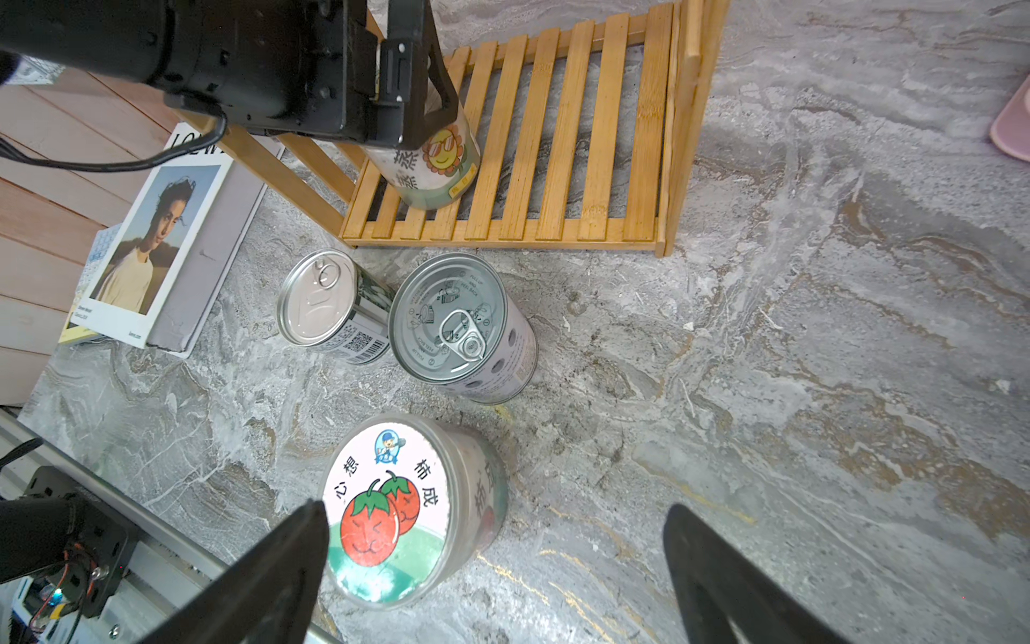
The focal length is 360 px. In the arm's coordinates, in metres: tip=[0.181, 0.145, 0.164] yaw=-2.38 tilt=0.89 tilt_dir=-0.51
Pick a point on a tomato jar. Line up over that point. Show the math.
Tomato jar: pixel (390, 506)
Where the gripper would land: (577, 492)
Error right in the picture ≈ -0.080 m
Error up in the picture ≈ -0.004 m
Picture right, in the arm's axes = (cos(yaw), sin(yaw)) = (cos(-2.38), sin(-2.38)) = (-0.724, -0.690)
Picture up, in the arm's axes = (-sin(yaw), cos(yaw)) = (0.690, -0.724)
Move = error right · picture right + error up · picture up = -0.080 · (-0.724, -0.690) + (-0.004) · (0.690, -0.724) = (0.055, 0.058) m
Goal = tip + move = (0.181, 0.145) + (0.055, 0.058) = (0.236, 0.203) m
Length of the move = √(0.055² + 0.058²) = 0.080 m
Lined up before moving (within 0.02 m)? 0.080 ≥ 0.02, so no
